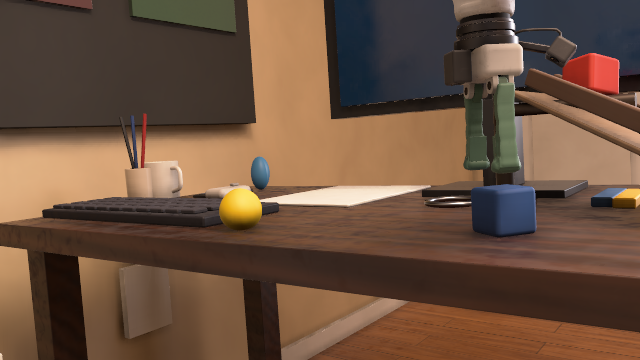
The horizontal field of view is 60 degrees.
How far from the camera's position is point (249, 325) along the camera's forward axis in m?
1.631

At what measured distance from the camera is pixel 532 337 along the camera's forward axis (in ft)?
7.561

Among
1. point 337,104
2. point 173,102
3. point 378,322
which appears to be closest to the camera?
point 337,104

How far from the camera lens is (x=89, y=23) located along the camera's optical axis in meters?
1.454

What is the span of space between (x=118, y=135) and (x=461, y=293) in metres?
1.294

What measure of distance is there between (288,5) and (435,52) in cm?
123.6

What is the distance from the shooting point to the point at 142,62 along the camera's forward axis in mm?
1582

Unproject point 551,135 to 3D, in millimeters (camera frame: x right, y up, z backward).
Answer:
(1374, 264, -3309)

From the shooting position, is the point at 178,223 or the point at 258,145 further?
the point at 258,145

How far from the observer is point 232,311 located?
1934 mm

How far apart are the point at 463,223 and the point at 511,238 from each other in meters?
0.126

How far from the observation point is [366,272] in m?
0.590

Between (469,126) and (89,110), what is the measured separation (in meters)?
1.110

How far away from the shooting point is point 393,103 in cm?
116.6

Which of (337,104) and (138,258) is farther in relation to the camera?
(337,104)

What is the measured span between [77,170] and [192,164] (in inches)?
15.43

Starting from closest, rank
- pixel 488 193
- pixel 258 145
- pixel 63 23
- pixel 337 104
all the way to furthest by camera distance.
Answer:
1. pixel 488 193
2. pixel 337 104
3. pixel 63 23
4. pixel 258 145

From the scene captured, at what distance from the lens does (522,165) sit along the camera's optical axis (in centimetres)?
106.2

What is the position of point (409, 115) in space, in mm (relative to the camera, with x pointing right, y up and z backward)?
(480, 346, -2987)

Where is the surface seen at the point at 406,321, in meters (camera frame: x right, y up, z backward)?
(0.404, -0.661, -2.604)

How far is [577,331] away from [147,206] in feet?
6.628

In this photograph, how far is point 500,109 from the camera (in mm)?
589

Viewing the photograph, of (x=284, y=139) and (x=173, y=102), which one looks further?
(x=284, y=139)
